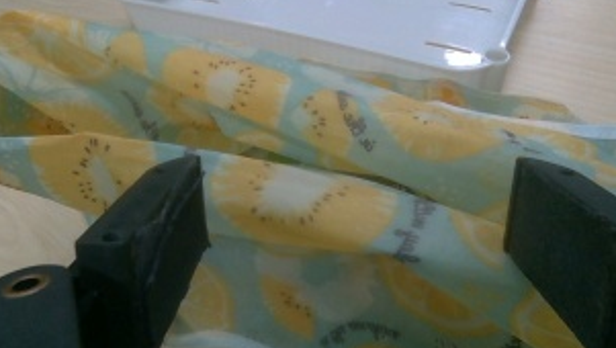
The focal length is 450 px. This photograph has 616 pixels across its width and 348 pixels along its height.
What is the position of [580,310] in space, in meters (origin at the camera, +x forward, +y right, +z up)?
(0.075, 0.046, -0.023)

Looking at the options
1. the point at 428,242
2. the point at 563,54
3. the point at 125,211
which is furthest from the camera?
the point at 563,54

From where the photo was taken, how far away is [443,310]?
0.372 feet

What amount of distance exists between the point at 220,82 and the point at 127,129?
0.042 metres

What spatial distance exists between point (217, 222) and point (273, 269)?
0.150ft

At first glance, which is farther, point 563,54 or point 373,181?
point 563,54

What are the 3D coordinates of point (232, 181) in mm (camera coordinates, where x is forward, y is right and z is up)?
(110, -19, -2)

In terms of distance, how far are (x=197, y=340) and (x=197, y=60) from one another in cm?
10.8

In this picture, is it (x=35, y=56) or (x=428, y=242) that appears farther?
(x=35, y=56)

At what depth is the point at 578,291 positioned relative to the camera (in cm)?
7.5

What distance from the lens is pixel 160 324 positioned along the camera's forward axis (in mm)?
73

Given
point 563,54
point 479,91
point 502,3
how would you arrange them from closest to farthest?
point 479,91 < point 563,54 < point 502,3

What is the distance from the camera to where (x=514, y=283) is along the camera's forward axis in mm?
93

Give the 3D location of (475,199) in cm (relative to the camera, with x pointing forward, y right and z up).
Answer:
(11.3, 4.3, -0.6)

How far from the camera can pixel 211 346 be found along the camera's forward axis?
0.178 metres

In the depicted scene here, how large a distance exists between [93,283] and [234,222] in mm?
44

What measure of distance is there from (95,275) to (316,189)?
0.057 m

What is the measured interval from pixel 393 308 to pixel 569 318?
5.5 cm

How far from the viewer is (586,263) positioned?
0.073 metres

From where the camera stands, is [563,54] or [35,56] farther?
[563,54]

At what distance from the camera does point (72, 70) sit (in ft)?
0.537

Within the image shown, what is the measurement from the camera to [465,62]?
1.038 feet

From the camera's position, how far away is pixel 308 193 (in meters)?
0.109
